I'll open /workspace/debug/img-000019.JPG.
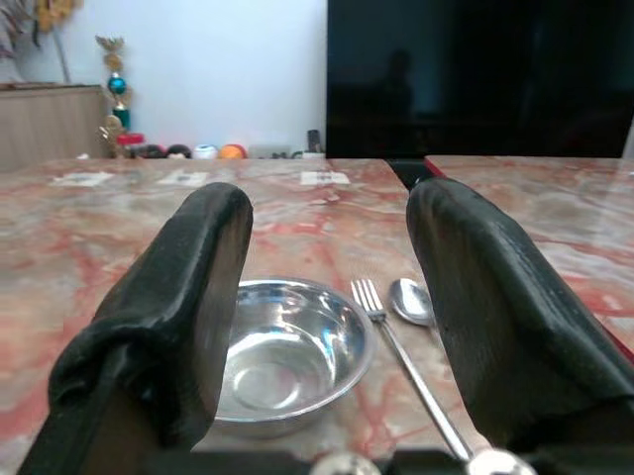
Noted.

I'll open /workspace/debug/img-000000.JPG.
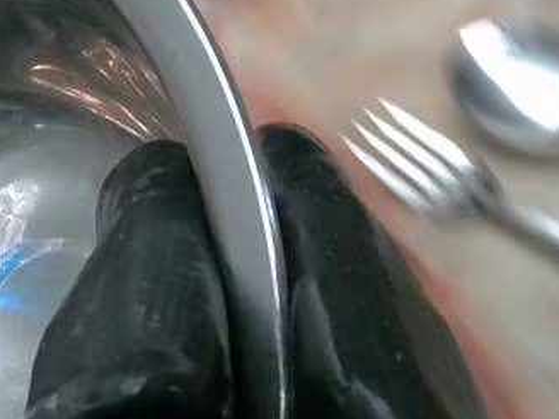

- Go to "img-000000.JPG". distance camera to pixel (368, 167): 0.252 metres
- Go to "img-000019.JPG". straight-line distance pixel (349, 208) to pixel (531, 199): 0.324 metres
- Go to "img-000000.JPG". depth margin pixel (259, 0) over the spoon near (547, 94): 0.274 metres
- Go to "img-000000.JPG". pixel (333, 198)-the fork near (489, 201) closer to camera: Pixel (333, 198)
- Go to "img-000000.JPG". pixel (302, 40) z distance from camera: 0.385 metres
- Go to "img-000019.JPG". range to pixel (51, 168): 1.002 metres
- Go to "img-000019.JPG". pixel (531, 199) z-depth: 0.692 metres
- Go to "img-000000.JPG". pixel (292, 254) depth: 0.061 metres
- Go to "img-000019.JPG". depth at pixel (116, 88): 1.469 metres
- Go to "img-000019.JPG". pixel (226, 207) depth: 0.082 metres
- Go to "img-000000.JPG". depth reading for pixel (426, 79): 0.271 metres
